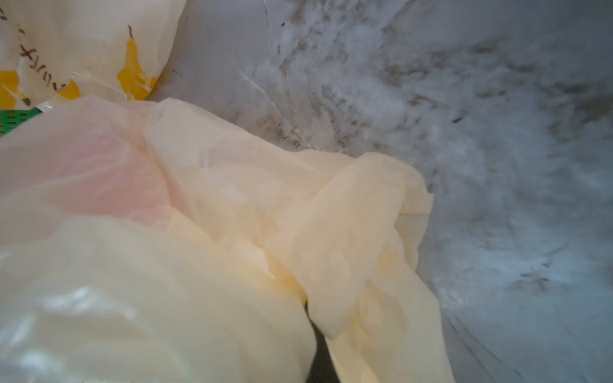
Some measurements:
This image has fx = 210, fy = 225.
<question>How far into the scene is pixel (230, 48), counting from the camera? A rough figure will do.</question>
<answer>0.14m</answer>
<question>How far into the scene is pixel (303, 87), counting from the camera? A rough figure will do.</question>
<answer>0.12m</answer>
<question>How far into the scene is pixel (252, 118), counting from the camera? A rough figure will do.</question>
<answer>0.15m</answer>
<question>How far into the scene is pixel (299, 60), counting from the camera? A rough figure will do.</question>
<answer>0.12m</answer>
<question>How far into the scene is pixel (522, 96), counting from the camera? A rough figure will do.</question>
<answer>0.08m</answer>
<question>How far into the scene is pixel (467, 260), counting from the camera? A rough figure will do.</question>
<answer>0.10m</answer>
